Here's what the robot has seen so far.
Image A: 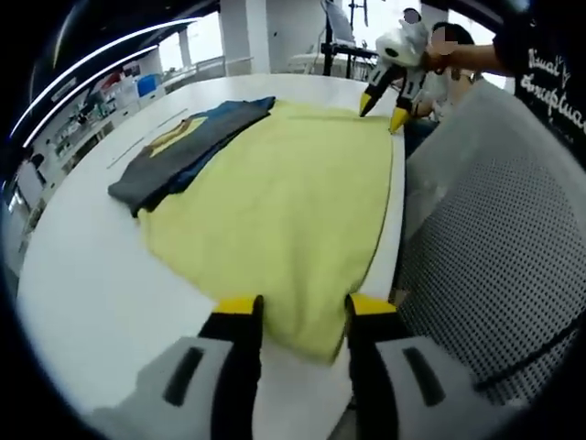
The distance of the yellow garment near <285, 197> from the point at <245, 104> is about 287 millimeters.
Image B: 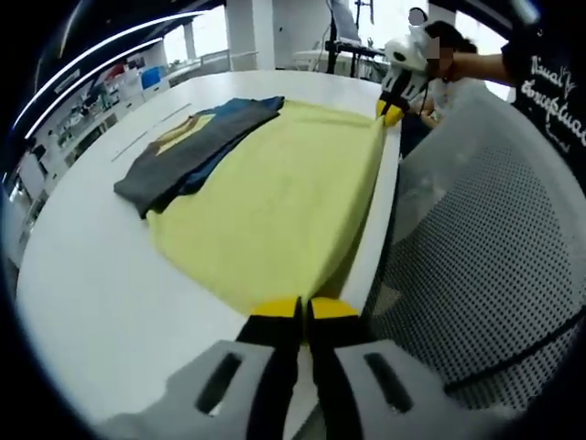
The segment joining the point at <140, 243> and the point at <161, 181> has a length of 89 millimeters.
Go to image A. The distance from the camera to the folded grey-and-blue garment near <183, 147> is 262 millimeters.
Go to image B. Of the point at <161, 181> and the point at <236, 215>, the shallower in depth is the point at <236, 215>.
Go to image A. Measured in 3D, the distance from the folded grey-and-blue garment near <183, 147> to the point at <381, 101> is 459 millimeters.
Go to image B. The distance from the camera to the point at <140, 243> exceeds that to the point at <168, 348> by 59 millimeters.
